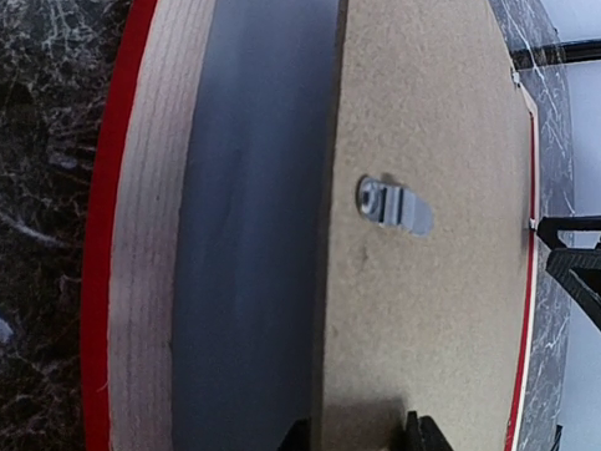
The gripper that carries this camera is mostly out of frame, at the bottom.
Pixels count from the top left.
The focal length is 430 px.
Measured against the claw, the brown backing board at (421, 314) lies right.
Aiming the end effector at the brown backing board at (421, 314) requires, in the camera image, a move up.
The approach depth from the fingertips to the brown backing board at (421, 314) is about 0.9 in.
